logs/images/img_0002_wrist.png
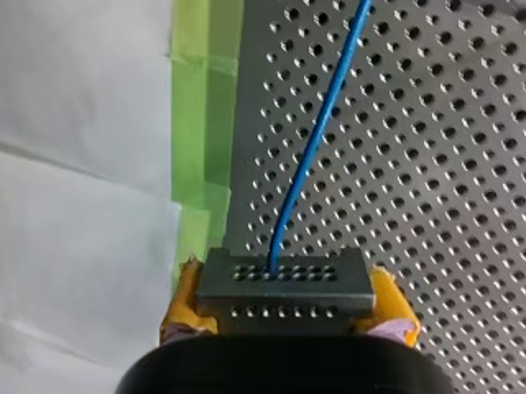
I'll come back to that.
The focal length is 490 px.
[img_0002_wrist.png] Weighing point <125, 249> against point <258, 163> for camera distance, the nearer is point <258, 163>.
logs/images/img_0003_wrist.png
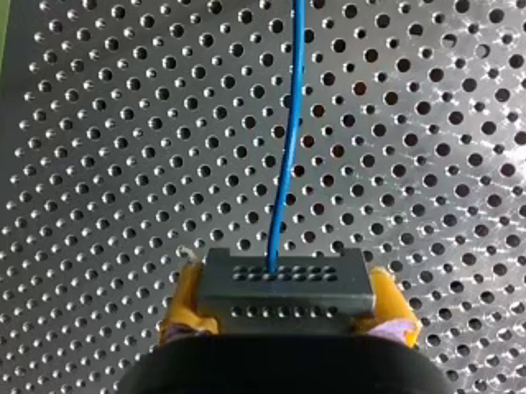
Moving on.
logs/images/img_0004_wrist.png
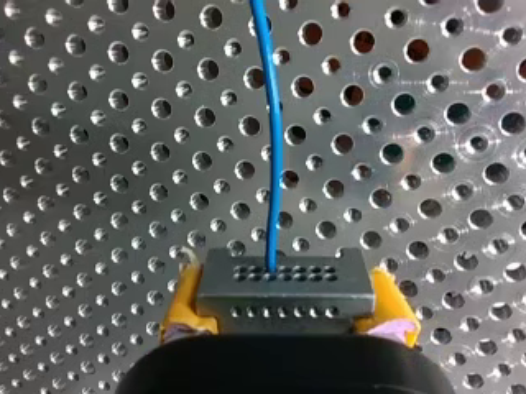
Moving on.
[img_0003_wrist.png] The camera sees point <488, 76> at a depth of 29 cm.
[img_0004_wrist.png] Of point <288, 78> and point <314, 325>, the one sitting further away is point <288, 78>.
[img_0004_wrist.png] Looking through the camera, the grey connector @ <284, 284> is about 11 cm away.
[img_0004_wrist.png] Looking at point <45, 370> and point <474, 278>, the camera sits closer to point <474, 278>.
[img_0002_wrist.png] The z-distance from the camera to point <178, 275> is 46 cm.
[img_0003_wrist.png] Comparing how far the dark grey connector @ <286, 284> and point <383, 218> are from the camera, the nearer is the dark grey connector @ <286, 284>.
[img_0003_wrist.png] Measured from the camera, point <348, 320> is 12 cm away.
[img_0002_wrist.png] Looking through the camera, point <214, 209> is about 42 cm away.
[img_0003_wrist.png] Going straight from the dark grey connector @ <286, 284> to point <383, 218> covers 21 cm.
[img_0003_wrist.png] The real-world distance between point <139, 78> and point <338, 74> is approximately 13 cm.
